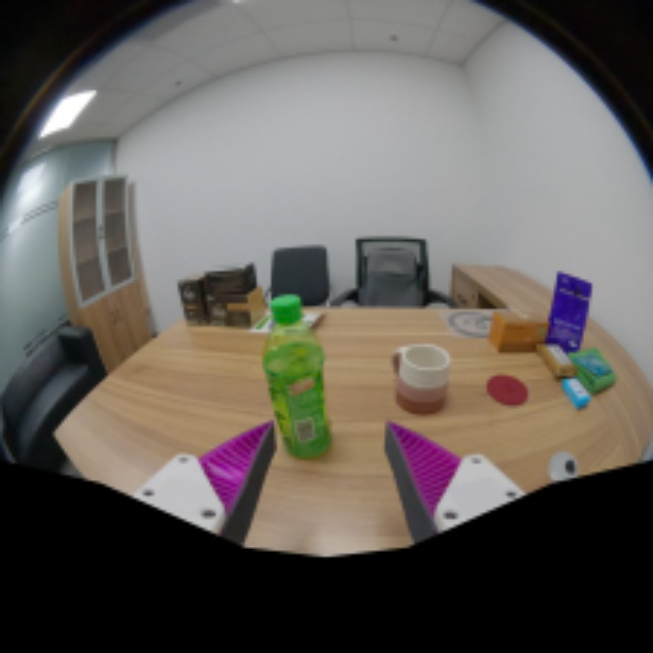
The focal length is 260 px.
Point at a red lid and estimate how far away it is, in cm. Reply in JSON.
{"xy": [508, 392], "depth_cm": 34.0}
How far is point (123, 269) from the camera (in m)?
1.893
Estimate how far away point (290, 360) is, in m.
0.212
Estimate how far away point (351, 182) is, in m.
1.510
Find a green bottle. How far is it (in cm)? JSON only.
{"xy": [292, 360], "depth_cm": 21.2}
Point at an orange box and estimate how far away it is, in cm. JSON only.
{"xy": [508, 330], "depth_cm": 43.3}
